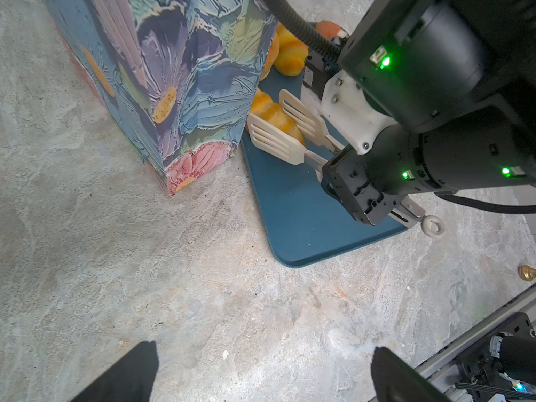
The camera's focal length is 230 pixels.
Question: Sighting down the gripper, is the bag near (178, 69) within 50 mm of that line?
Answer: No.

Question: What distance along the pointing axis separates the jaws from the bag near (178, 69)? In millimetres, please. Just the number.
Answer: 108

